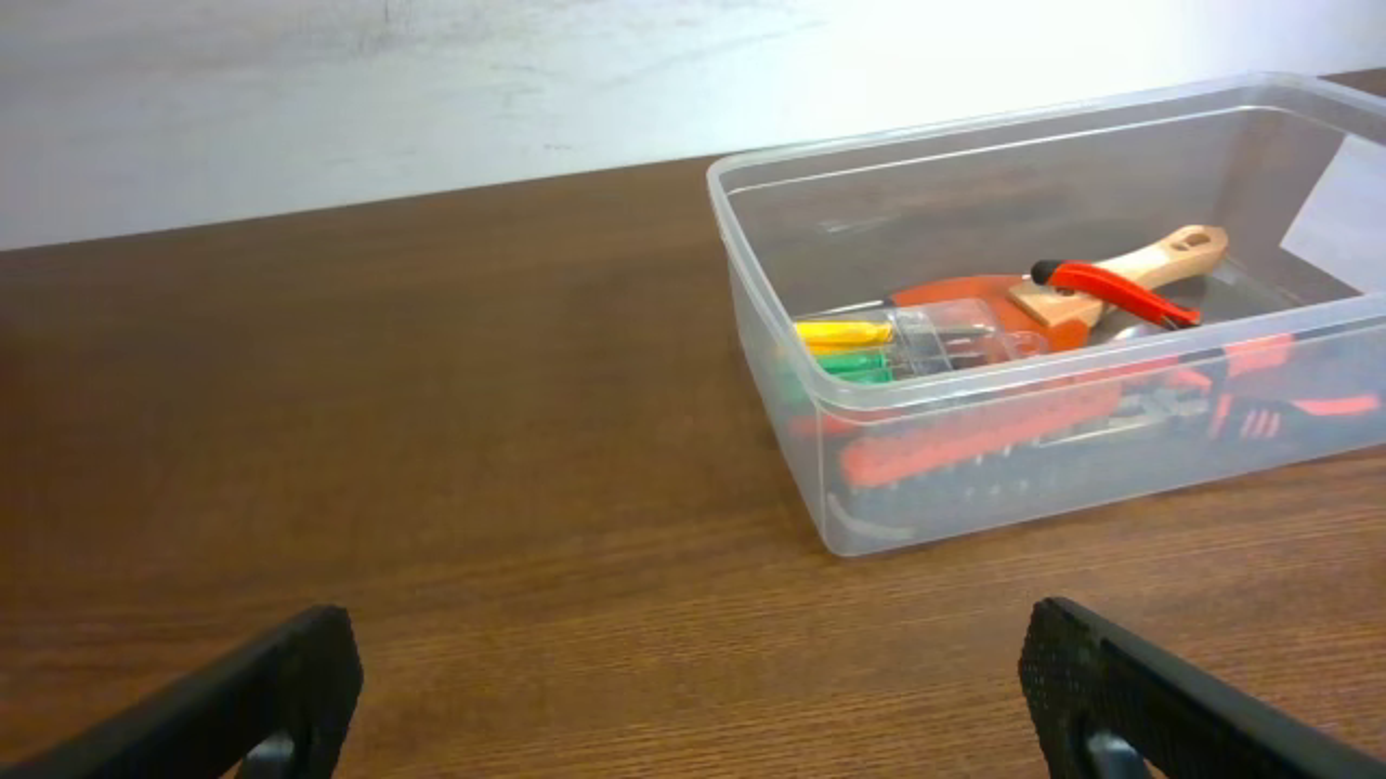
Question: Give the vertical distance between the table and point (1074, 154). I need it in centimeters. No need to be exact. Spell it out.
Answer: eight centimetres

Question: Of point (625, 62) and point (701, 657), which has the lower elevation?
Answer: point (701, 657)

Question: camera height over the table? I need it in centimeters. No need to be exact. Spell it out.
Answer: twenty-four centimetres

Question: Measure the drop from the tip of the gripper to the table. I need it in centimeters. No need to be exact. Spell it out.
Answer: fifteen centimetres

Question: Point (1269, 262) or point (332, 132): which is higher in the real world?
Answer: point (332, 132)

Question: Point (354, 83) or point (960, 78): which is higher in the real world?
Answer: point (354, 83)

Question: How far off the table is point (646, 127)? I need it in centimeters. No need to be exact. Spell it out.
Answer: three centimetres

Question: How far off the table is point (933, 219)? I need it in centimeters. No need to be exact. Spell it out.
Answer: five centimetres

